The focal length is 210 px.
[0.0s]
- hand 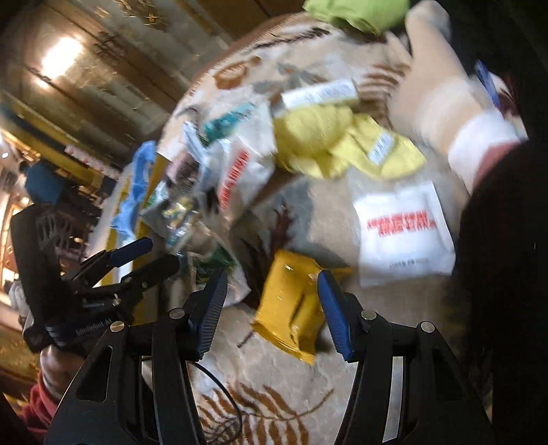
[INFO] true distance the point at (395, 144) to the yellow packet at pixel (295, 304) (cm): 16.4
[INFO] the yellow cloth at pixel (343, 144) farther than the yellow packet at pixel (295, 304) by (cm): 3.7
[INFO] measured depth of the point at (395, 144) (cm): 16.1
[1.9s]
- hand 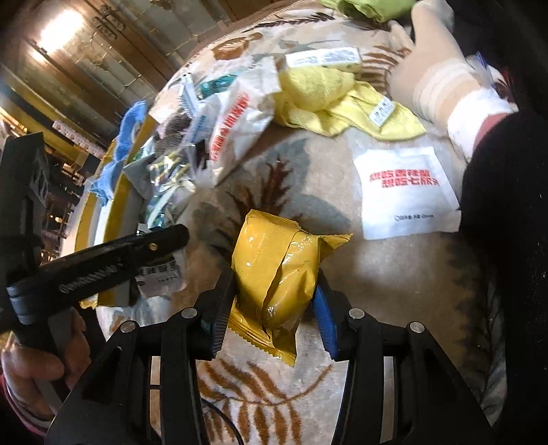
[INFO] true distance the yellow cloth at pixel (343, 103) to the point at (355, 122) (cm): 2.4
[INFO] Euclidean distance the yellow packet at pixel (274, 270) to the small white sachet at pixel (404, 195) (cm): 10.2
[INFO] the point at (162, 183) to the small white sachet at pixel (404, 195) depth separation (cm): 9.3
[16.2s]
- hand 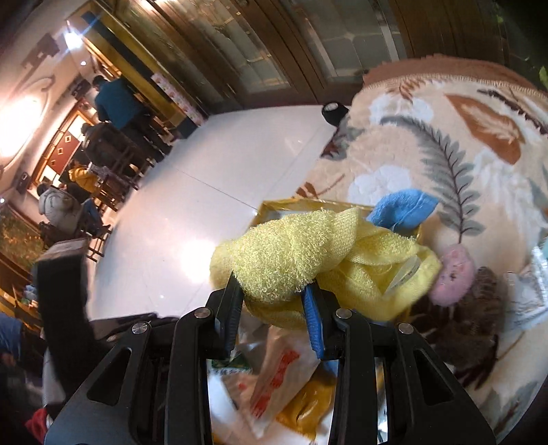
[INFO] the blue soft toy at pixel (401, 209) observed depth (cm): 13.7
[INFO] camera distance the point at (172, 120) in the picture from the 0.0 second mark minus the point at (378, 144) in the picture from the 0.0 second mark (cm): 28.2
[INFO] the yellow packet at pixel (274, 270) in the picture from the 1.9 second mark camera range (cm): 9.8
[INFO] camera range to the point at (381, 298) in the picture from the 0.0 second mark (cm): 13.4
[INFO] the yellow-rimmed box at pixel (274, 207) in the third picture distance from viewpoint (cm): 25.7
